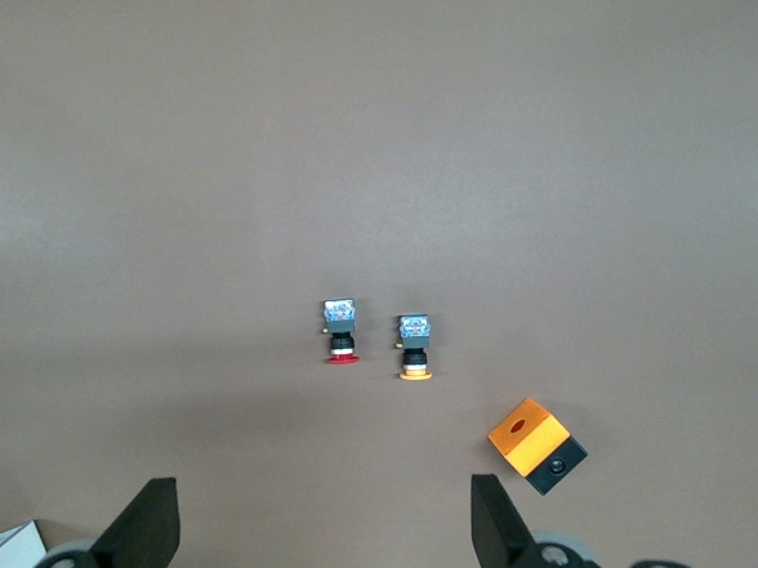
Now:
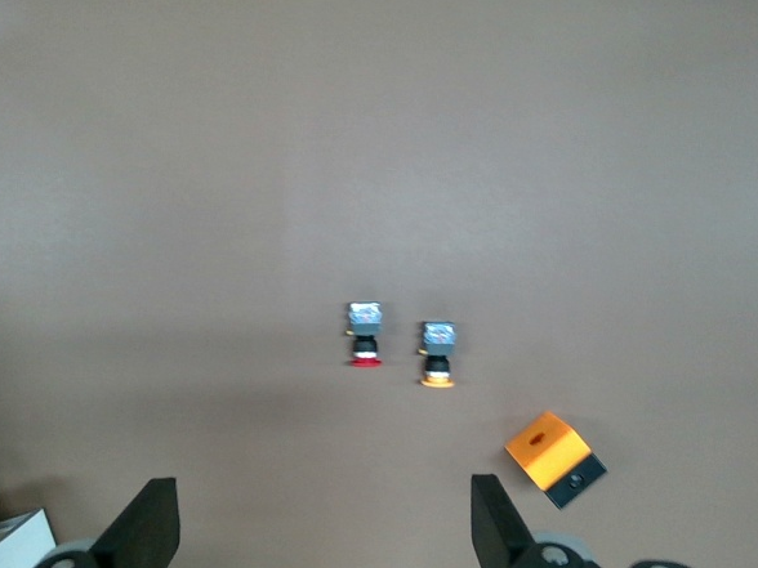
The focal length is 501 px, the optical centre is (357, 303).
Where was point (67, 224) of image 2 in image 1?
[41, 238]
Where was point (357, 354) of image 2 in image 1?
[334, 352]
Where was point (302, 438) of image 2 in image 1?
[285, 438]
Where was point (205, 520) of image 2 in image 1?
[194, 524]
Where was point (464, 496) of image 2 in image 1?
[451, 490]
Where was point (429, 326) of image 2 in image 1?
[405, 320]
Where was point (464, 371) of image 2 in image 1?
[442, 362]
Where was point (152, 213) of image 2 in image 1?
[124, 222]
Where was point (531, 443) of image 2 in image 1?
[512, 431]
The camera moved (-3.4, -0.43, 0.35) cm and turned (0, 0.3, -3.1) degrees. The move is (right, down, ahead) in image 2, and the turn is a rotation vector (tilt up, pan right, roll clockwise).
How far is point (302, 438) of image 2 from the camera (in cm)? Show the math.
In image 1: (285, 438)
Lens distortion: small
With the camera's turn undone = (285, 438) rotated by (0, -0.3, 3.1) degrees = (275, 434)
Parallax in x = 275 - 302 = -27 px
Pixels from centre = 275 - 357 = -82 px
Depth = (focal length · move right - pixels from centre · move ahead) / parallax = (501 · (-3.4) - (-82) · 0.35) / (-27) = (-1703.4 - (-28.7)) / (-27) = -1674.7 / (-27) = 62.0 cm
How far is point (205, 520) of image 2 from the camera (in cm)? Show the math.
In image 1: (194, 524)
Lens distortion: small
With the camera's turn undone = (194, 524) rotated by (0, -0.3, 3.1) degrees = (179, 515)
Parallax in x = 179 - 205 = -26 px
Pixels from centre = 179 - 357 = -178 px
Depth = (focal length · move right - pixels from centre · move ahead) / parallax = (501 · (-3.4) - (-178) · 0.35) / (-26) = (-1703.4 - (-62.3)) / (-26) = -1641.1 / (-26) = 63.1 cm
